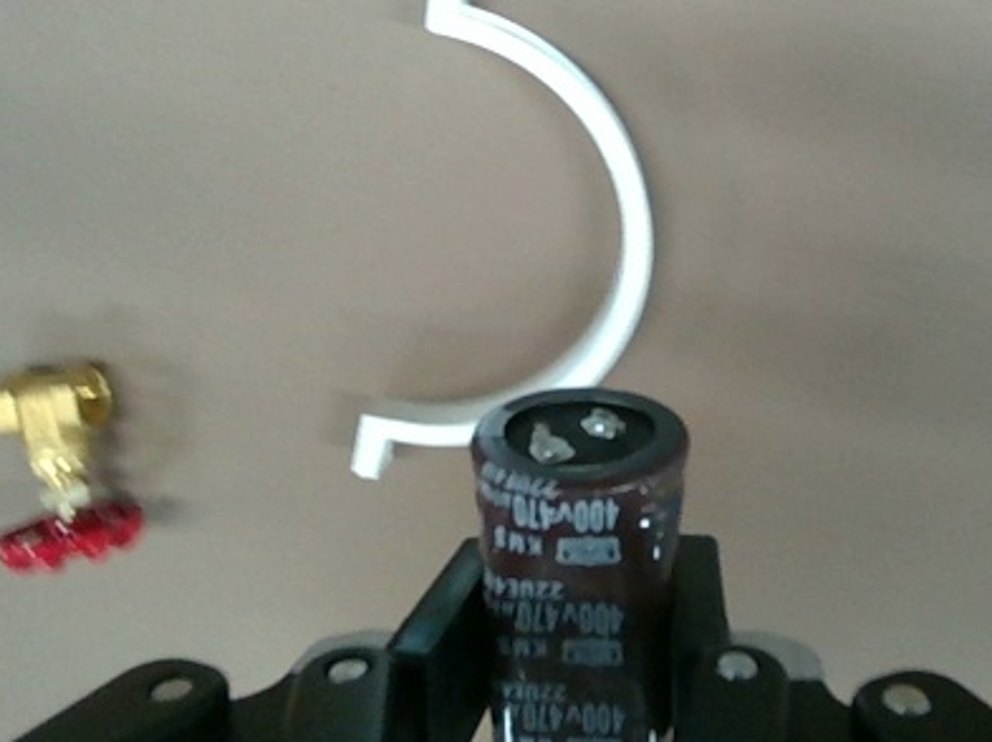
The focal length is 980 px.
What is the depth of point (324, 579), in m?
0.419
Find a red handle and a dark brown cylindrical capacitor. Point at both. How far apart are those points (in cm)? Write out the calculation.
Red handle: pixel (69, 536), depth: about 37.4 cm
Dark brown cylindrical capacitor: pixel (576, 493), depth: about 12.2 cm
Gap in the image plane: about 22.7 cm
Depth gap = 37.4 - 12.2 = 25.2 cm
Distance = sqrt(gap in the image plane^2 + depth gap^2) = sqrt(22.7^2 + 25.2^2) = 33.9 cm
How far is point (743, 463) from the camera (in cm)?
40.5
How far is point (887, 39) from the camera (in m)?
0.351
